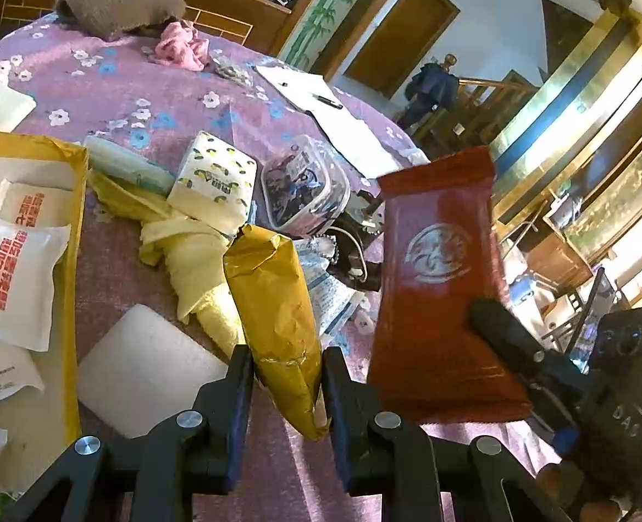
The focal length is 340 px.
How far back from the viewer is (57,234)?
147 millimetres

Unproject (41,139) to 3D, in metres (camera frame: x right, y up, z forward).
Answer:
(-0.175, 0.082, 0.152)

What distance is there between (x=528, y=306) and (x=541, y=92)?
205.7 cm

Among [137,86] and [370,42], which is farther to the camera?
[370,42]

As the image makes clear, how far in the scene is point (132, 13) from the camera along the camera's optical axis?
36.9cm

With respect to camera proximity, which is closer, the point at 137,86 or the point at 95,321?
the point at 95,321

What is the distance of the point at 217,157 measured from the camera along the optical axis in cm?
22.8

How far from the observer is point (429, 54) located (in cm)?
408.6

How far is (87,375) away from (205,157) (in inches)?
6.30

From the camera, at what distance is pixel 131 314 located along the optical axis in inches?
6.49

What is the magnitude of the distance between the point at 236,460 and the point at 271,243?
0.065 meters

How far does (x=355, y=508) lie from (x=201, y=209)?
217mm

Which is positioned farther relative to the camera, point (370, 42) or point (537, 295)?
point (370, 42)

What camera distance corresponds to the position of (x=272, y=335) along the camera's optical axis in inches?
4.05

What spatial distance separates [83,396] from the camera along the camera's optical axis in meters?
0.123

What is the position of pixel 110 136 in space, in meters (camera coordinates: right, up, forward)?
(-0.185, 0.115, 0.246)

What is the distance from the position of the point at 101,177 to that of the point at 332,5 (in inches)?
52.84

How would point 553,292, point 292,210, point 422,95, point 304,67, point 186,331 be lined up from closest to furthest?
point 186,331
point 292,210
point 304,67
point 422,95
point 553,292

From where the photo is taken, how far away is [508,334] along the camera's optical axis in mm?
136

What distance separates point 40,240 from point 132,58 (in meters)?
0.368

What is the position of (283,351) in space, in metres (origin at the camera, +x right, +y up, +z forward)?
(-0.011, -0.028, 0.102)

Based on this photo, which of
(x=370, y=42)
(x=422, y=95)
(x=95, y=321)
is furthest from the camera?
(x=370, y=42)

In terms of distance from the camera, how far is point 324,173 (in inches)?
10.52
